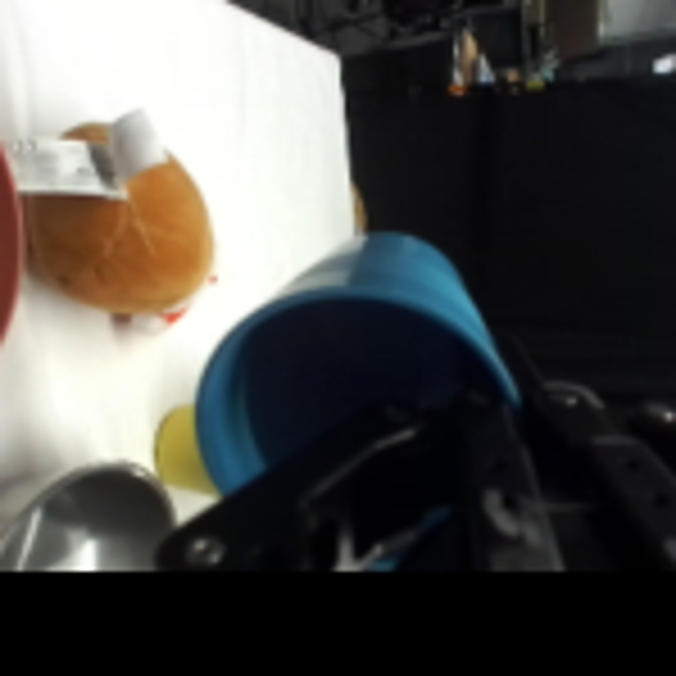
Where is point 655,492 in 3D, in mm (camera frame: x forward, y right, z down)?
(81, 48, 23)

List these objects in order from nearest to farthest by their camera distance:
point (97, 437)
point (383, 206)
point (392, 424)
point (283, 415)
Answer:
point (392, 424)
point (283, 415)
point (97, 437)
point (383, 206)

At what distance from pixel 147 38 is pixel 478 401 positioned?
0.386m

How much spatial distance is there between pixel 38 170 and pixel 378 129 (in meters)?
1.031

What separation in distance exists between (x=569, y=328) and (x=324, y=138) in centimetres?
75.0

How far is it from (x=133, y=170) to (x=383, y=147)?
1.010 metres

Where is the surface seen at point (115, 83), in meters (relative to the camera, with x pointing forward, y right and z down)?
(0.357, -0.142, -0.164)

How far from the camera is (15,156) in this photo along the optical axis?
240 mm

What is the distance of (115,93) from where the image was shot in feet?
1.173

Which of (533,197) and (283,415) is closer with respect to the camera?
(283,415)

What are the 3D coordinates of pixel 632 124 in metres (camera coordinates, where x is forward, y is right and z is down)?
(1.023, 0.595, -0.431)

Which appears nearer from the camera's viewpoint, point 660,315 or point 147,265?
point 147,265

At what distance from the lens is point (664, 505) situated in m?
0.079

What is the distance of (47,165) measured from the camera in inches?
9.66

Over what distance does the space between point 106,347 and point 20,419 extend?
6.5 cm

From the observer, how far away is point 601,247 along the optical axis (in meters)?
1.093

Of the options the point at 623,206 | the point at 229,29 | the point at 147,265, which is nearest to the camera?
the point at 147,265

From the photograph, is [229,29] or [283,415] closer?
[283,415]

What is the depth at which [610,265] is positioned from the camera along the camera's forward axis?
109.6 cm

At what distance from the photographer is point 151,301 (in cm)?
30.1

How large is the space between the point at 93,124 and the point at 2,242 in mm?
96

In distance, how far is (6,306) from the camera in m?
0.223

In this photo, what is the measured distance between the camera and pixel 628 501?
7.9cm
